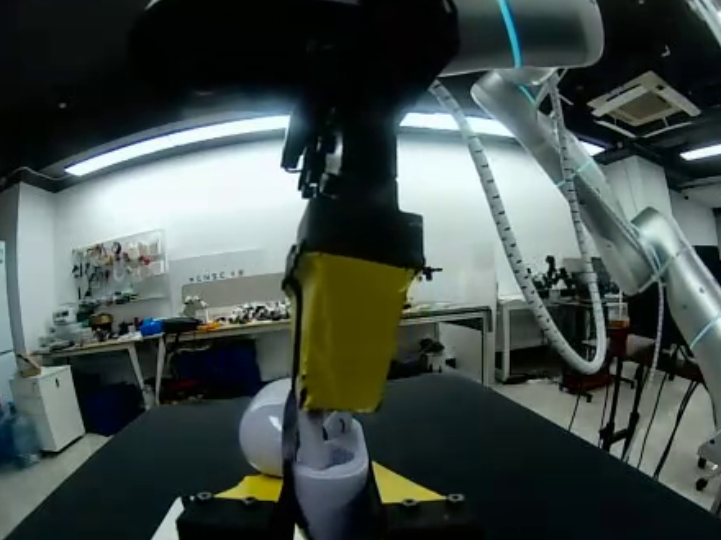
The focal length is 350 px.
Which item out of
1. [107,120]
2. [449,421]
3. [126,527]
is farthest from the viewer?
[107,120]

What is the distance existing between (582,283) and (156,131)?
12.815 ft

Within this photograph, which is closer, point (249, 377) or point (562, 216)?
point (249, 377)

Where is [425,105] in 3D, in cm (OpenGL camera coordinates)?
(60.0, 153.2, -289.3)

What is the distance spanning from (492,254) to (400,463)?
290.2 cm

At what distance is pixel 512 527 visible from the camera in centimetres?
21.5

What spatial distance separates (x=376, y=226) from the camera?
0.075m

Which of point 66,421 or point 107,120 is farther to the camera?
point 107,120

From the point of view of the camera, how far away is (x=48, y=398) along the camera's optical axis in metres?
1.590

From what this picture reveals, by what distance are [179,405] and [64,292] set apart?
3426 mm

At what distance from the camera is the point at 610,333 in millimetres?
876

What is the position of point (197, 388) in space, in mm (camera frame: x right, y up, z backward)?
(-1328, -928, -2465)

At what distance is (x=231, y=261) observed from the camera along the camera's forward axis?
2995 millimetres

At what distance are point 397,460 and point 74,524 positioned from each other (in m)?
0.391

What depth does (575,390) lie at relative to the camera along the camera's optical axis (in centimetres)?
233.8

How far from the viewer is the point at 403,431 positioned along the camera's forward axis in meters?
0.452

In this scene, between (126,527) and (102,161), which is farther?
(102,161)

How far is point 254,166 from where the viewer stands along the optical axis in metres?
3.141

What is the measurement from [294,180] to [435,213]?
1.359 m

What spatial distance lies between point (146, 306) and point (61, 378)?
1.131m

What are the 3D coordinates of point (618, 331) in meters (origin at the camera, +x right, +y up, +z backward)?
(0.800, -0.141, -0.840)

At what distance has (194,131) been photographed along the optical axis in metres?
2.614

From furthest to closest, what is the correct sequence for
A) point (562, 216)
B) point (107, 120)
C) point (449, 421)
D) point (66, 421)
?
point (562, 216), point (107, 120), point (66, 421), point (449, 421)
